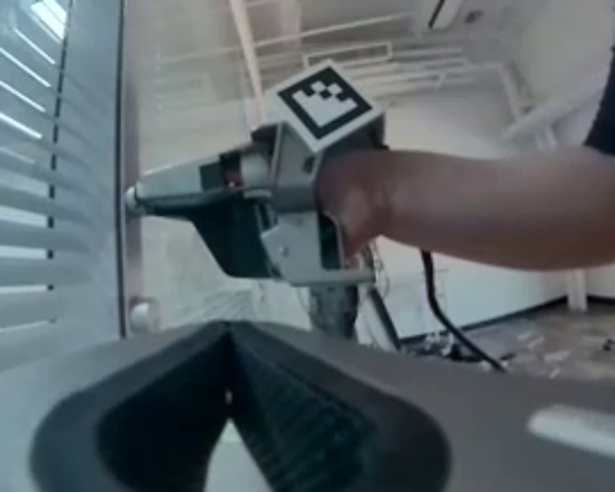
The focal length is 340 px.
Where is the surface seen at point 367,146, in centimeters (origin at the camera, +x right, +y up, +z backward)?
(4.5, 6.8, -24.3)

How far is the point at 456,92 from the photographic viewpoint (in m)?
3.745

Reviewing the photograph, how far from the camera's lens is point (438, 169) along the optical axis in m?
0.236

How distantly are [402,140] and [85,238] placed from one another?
3.860 metres

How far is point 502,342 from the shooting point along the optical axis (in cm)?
364.3

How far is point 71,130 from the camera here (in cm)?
19.5

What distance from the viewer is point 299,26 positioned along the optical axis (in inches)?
121.19

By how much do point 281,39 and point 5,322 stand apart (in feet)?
12.109

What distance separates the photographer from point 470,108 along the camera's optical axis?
373.7 cm

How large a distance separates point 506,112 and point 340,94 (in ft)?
14.511

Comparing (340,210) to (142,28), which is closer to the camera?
(340,210)

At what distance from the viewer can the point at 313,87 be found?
231 millimetres

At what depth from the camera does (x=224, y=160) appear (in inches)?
8.97

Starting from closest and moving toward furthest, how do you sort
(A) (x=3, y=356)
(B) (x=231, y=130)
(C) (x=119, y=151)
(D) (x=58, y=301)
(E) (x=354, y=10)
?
1. (A) (x=3, y=356)
2. (D) (x=58, y=301)
3. (C) (x=119, y=151)
4. (B) (x=231, y=130)
5. (E) (x=354, y=10)

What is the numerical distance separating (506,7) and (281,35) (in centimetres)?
241.8

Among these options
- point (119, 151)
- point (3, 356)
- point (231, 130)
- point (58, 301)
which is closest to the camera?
point (3, 356)

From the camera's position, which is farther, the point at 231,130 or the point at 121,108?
the point at 231,130

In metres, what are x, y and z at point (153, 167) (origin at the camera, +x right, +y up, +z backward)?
(-0.160, 0.079, -0.331)

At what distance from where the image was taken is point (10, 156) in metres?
0.139

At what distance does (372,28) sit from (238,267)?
384.4 centimetres

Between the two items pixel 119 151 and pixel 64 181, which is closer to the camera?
pixel 64 181

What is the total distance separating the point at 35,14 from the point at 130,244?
192mm

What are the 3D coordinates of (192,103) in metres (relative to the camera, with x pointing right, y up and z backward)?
(-0.192, 0.243, -0.532)
